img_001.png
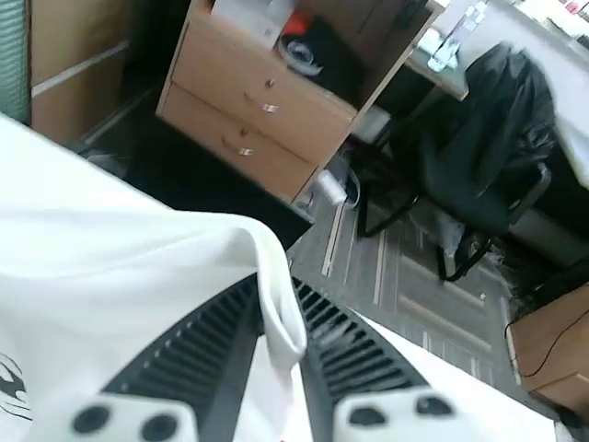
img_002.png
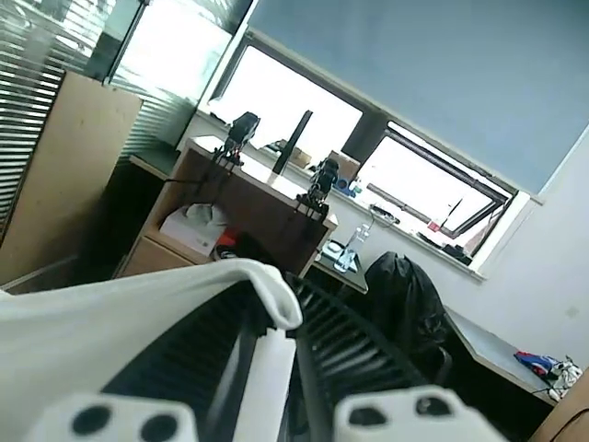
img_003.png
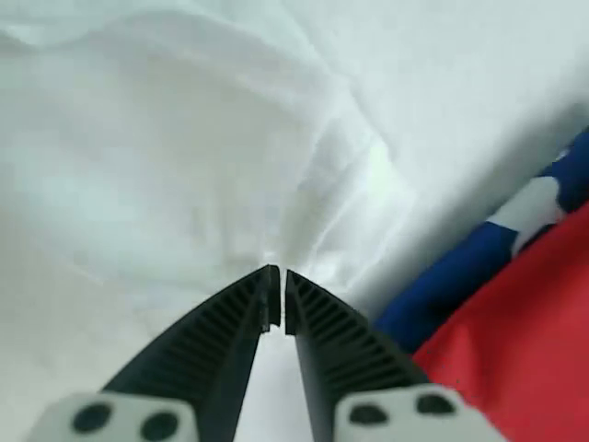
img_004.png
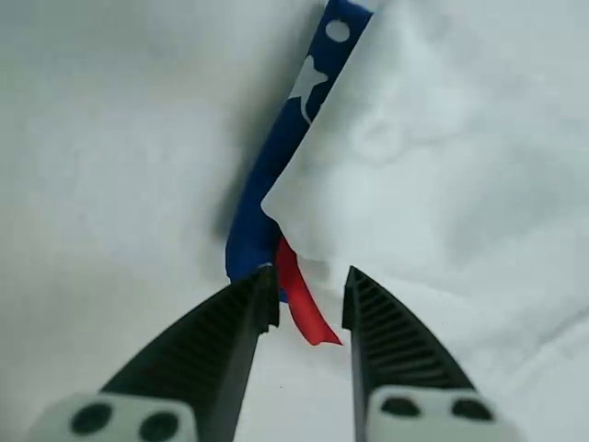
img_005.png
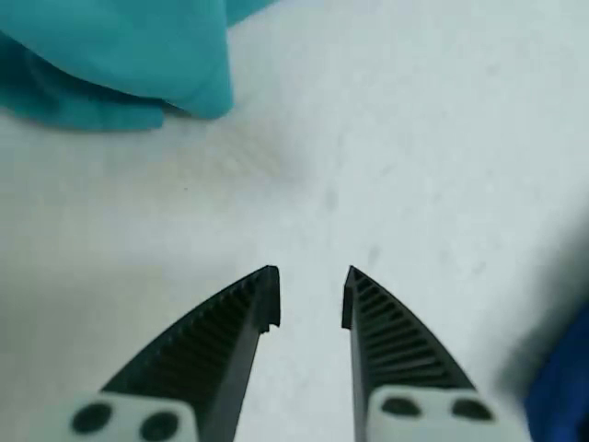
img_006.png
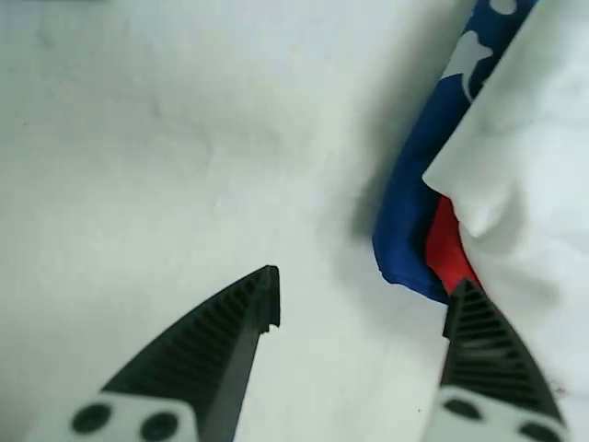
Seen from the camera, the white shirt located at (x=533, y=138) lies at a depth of 0.14 m.
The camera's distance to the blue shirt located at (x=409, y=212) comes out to 0.18 m.
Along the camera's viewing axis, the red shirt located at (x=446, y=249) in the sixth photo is 0.16 m out.
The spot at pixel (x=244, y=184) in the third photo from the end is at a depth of 0.22 m.
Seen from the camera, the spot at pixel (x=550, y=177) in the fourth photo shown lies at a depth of 0.23 m.
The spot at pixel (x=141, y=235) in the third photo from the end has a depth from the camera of 0.22 m.
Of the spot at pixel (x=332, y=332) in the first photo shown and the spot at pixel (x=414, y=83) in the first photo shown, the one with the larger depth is the spot at pixel (x=414, y=83) in the first photo shown.
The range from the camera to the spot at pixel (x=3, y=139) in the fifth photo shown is 0.15 m.
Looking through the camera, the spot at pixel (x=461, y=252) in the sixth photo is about 0.16 m away.
